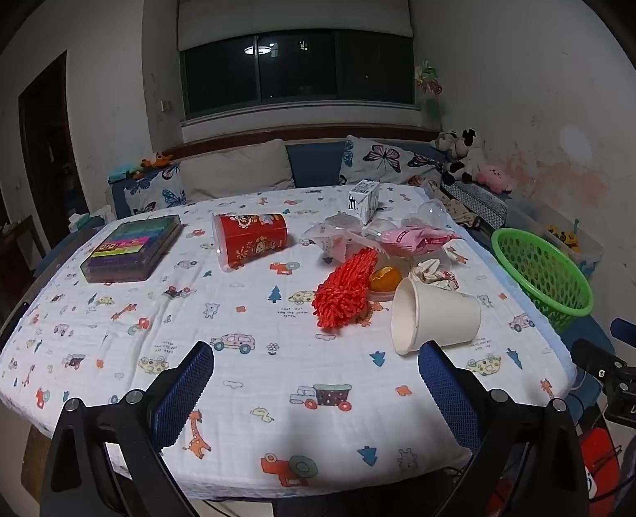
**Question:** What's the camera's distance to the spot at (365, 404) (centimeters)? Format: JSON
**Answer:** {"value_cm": 19.8}

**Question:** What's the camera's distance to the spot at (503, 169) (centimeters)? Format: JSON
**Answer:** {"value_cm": 107.5}

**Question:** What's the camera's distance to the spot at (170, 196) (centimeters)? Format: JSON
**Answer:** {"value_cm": 122.0}

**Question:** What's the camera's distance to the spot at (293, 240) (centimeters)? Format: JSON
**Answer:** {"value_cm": 45.4}

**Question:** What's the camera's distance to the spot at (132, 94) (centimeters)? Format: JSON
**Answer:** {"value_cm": 107.3}

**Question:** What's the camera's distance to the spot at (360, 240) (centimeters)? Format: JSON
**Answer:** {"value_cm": 29.1}

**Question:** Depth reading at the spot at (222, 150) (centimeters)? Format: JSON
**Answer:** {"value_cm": 149.6}

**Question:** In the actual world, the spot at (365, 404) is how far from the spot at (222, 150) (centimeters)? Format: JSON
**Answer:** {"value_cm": 169.2}

